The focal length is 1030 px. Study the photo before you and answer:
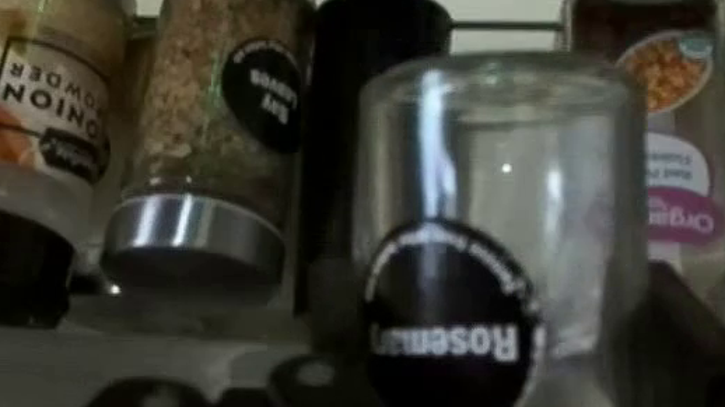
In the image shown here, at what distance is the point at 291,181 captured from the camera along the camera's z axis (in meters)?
0.263

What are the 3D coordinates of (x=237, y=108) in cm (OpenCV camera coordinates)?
(-3.1, -2.3, 25.0)

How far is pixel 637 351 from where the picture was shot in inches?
6.16

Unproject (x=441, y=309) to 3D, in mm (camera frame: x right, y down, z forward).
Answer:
(11, 15, 143)

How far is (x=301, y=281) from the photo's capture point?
0.265 meters

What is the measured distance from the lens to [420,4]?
0.284 m

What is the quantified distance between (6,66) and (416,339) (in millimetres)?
160

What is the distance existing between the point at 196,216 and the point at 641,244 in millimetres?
114

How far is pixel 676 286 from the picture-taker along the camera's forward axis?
0.511ft

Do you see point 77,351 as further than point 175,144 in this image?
No

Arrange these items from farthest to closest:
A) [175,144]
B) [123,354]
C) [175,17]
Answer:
[175,17] → [175,144] → [123,354]

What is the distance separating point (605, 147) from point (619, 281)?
0.019 metres

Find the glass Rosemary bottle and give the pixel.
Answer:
(507,251)

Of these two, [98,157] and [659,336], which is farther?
[98,157]

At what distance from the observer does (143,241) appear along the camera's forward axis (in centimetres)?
23.3

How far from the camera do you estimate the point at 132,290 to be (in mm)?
257

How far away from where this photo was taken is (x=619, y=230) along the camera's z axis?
0.489 ft

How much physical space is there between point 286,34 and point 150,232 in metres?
0.067
